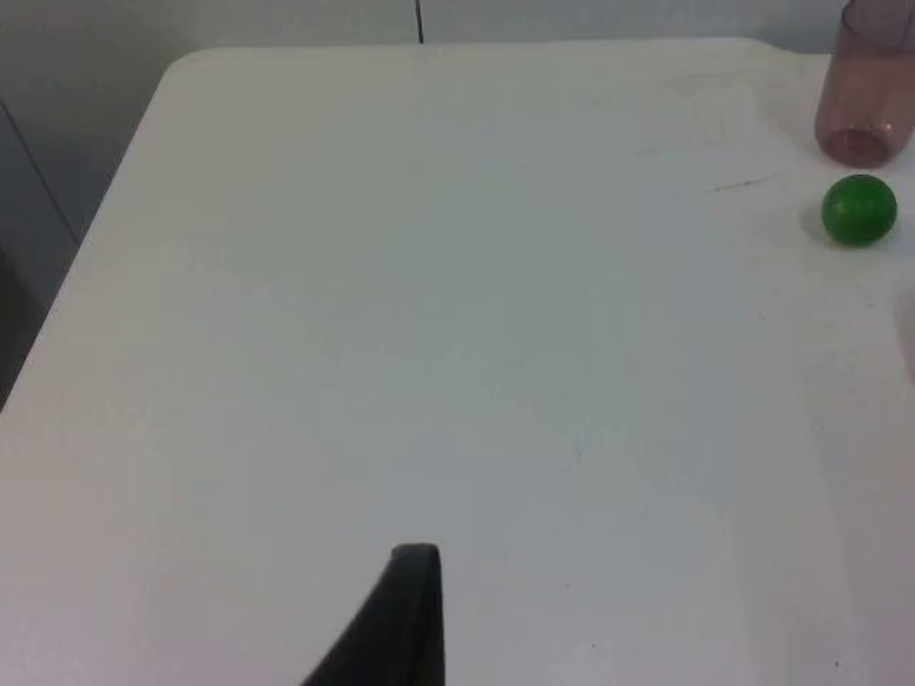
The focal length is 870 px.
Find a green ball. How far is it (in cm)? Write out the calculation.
Location: (858, 210)
Endpoints: (859, 175), (859, 247)
Span in pixels = 247 − 175 = 72 px
Actual span ≈ 4.7 cm
Depth = focal length × actual span ÷ span in pixels = 870 × 4.7 ÷ 72 = 56.8 cm
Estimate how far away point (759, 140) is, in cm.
66.8
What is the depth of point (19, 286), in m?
1.081
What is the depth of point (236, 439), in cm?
50.4
